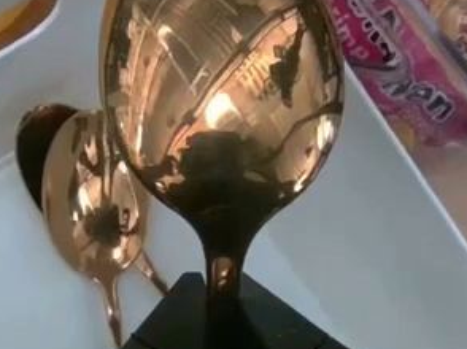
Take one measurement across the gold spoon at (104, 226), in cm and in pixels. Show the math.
Physical size ≈ 3.1 cm
Edges: (58, 251), (147, 204)
Apparent size = √((147 - 58)² + (251 - 204)²) = 101 px
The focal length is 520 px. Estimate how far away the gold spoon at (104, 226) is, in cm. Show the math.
Depth = focal length × physical size / apparent size = 520 × 3.1 / 101 = 16.0 cm
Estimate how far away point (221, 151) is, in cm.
9.0
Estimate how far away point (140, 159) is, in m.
0.092
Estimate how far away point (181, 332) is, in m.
0.075
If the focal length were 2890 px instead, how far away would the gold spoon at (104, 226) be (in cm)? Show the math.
Depth = focal length × physical size / apparent size = 2890 × 3.1 / 101 = 88.7 cm
